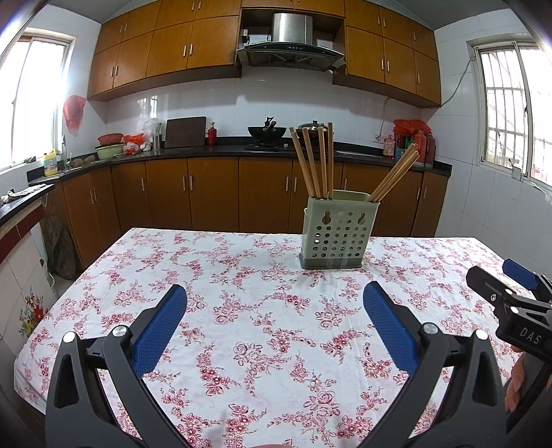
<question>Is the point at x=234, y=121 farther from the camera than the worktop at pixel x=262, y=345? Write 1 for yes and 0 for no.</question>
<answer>1</answer>
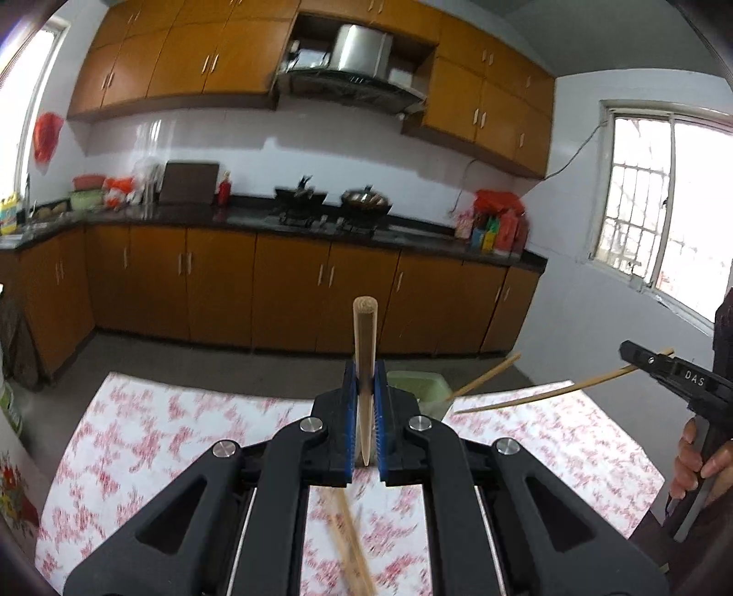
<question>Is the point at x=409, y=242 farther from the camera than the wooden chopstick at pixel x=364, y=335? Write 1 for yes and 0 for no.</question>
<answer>1</answer>
